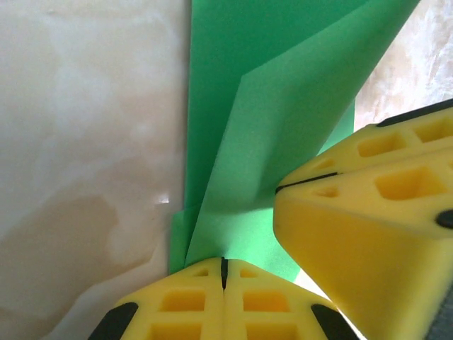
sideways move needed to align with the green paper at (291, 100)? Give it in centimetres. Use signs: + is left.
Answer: -1.8
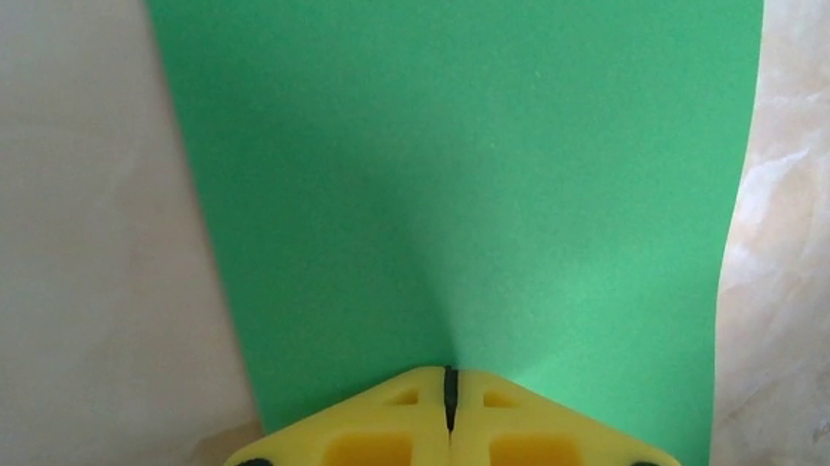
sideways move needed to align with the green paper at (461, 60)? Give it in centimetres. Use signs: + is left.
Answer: -0.1
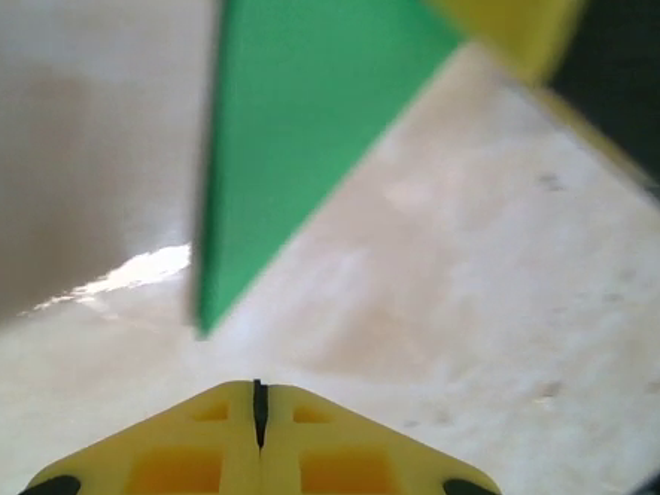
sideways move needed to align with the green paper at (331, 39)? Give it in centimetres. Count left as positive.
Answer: -1.4
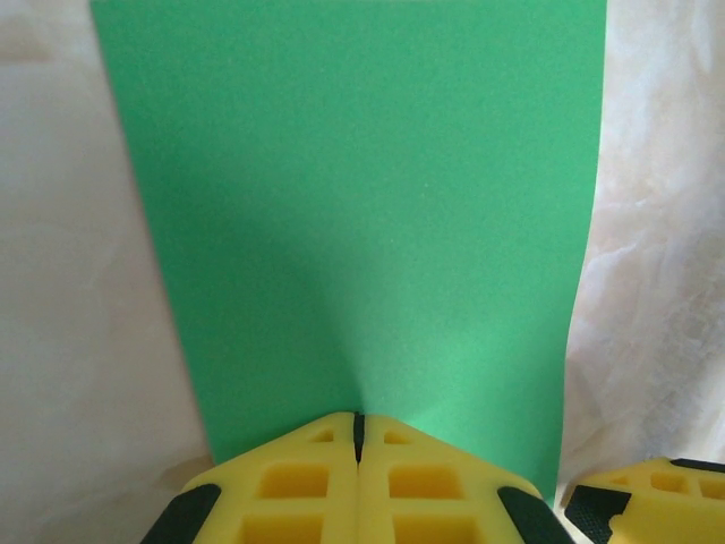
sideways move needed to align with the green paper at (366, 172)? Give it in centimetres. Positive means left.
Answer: -0.1
